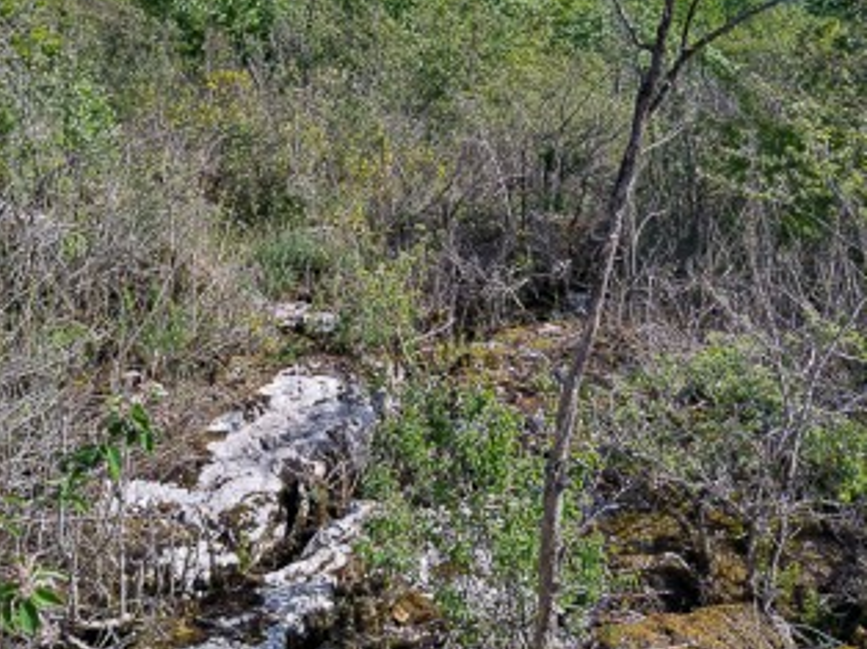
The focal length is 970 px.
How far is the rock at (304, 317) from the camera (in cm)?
563.7
